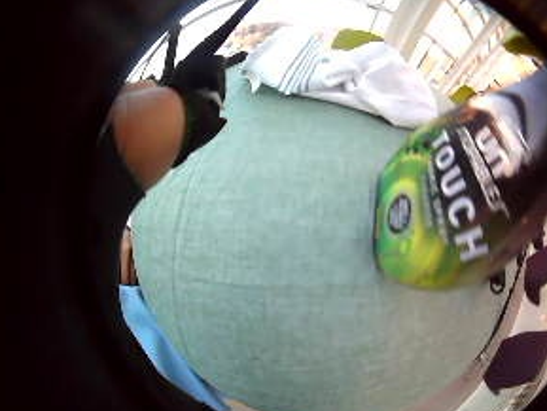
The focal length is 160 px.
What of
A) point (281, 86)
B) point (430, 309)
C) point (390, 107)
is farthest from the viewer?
point (281, 86)

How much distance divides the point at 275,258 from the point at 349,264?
0.191 feet

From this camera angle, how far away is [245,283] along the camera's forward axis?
0.378ft

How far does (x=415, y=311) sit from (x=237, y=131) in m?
0.276

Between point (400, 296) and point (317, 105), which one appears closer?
point (400, 296)

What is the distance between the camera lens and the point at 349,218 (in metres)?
0.118

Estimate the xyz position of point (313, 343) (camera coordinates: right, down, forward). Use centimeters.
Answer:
(2.0, 10.9, 8.8)

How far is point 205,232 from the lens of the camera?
0.137m

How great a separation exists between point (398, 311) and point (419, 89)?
29.6 centimetres

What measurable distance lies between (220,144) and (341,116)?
0.157 meters

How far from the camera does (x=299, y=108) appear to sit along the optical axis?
0.185m

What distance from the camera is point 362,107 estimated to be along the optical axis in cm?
16.5

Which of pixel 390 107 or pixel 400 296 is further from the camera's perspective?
pixel 390 107

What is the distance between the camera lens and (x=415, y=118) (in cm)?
13.4

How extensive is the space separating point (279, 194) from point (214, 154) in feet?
0.318

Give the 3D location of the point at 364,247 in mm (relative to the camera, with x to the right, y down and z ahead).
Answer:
(71, 34, 106)

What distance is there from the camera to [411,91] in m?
0.118

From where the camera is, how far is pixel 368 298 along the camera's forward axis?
0.092 m

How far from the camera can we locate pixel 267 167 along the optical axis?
15.0 centimetres

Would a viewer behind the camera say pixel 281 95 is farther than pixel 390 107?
Yes

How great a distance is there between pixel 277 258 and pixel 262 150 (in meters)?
0.108

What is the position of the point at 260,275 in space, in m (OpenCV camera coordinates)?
(-0.013, 0.054, 0.115)

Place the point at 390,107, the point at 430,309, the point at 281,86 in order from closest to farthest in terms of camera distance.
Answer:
the point at 430,309 → the point at 390,107 → the point at 281,86
